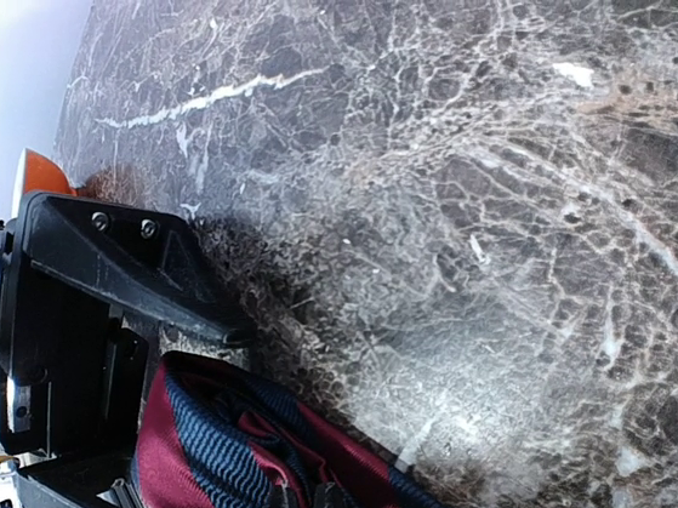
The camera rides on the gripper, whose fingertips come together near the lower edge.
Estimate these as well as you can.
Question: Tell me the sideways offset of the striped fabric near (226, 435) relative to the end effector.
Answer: 0.019 meters to the left.

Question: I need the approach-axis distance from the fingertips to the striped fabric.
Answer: 0.008 meters.

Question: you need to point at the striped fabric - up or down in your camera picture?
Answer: Up.

